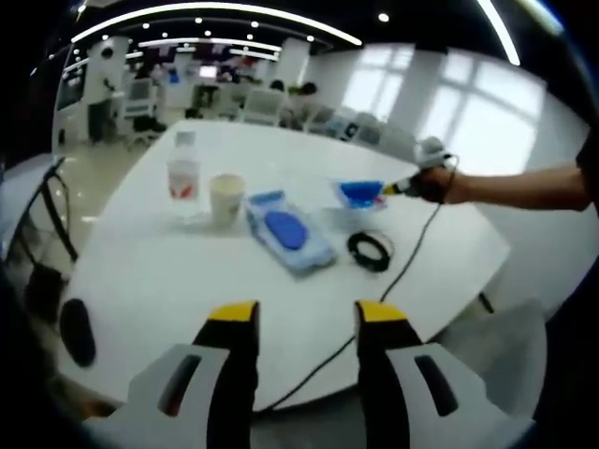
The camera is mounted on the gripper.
In this image, the depth of the point at x=231, y=100 is roughly 2.45m.
From the camera's viewpoint, the closer of the point at x=203, y=101 and the point at x=185, y=113 is the point at x=185, y=113.
The Euclidean distance from the point at x=185, y=113 to the point at x=231, y=100 measures 1.24m.
When the point at x=187, y=101 and the point at x=371, y=288 are compared by distance to the camera, the closer is the point at x=371, y=288.
